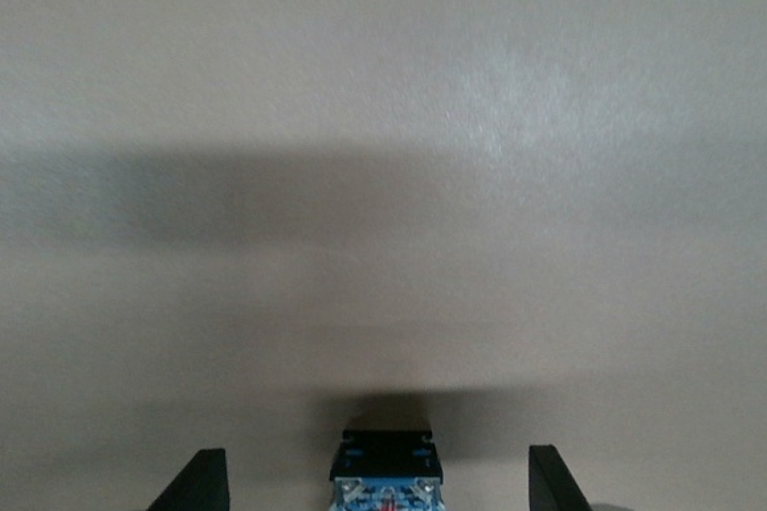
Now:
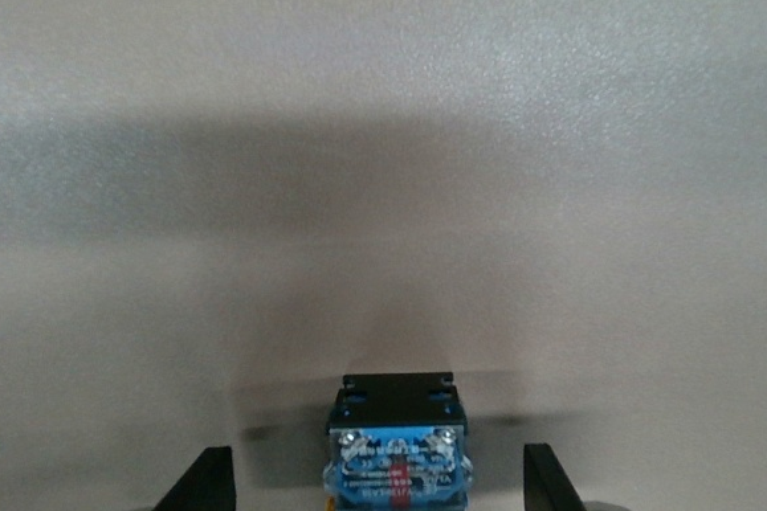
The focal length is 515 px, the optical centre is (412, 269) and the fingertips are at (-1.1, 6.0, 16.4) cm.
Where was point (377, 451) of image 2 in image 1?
[372, 496]
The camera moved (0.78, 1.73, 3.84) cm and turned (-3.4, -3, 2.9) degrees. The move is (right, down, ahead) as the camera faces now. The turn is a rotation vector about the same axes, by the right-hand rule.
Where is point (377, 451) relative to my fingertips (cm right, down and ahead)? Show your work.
Match in image 1: (372, 496)
Lens distortion: small
With the camera's turn undone = (372, 496) rotated by (3.4, 3, -2.9) degrees = (410, 461)
Parallax in x = 410 - 377 = 33 px
Pixels from centre = 410 - 412 = -2 px
Depth = (focal length * move right - pixels from centre * move ahead) / parallax = (515 * 0.78 - (-2) * 3.84) / 33 = (401.7 - (-7.68)) / 33 = 409.38 / 33 = 12.4 cm
Right of the camera = (x - centre x) * depth / focal length = (377 - 412) * 12.4 / 515 = -0.8 cm
Down from the camera = (y - centre y) * depth / focal length = (451 - 269) * 12.4 / 515 = 4.4 cm
Offset = (right, down, depth) - fingertips = (-0.8, 4.4, 12.4) - (-1.1, 6.0, 16.4) = (0.3, -1.6, -4.0) cm
If I closed now, would that point be between the fingertips? no
